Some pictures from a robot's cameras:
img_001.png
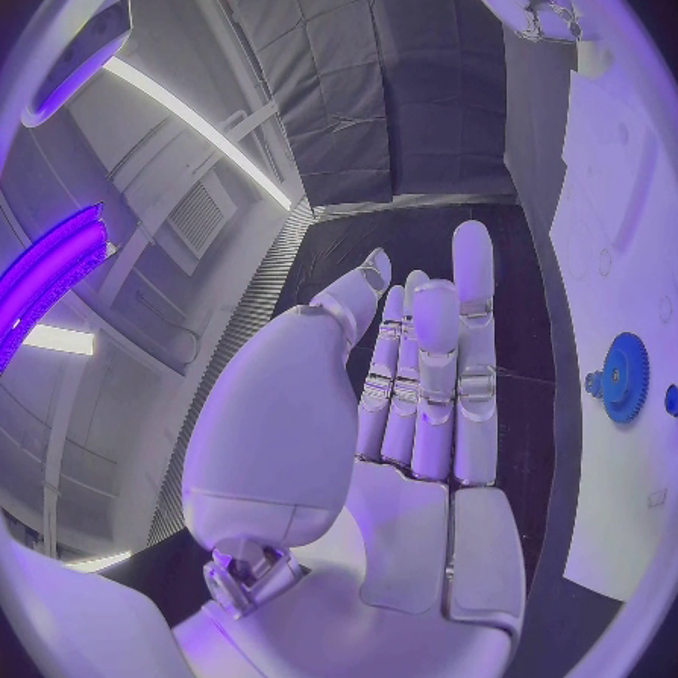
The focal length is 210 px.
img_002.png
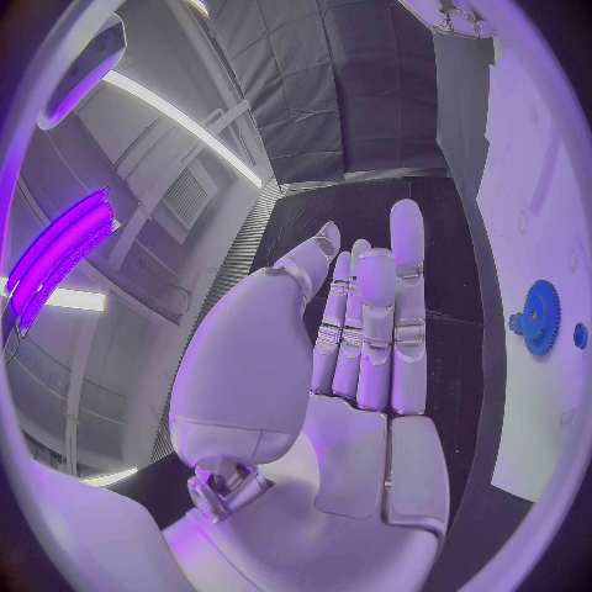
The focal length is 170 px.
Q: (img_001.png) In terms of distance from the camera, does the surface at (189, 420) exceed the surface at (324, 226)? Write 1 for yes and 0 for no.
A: 0
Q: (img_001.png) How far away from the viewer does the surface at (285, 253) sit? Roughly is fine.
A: Roughly 138 centimetres
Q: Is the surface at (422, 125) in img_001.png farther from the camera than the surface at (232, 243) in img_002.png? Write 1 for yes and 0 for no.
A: 0
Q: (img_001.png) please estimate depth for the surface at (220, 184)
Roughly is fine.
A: Roughly 139 centimetres
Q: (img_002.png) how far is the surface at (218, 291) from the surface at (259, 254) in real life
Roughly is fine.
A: Roughly 40 centimetres
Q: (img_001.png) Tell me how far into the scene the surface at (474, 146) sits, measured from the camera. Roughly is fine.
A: Roughly 87 centimetres
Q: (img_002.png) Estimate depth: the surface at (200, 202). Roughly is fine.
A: Roughly 144 centimetres
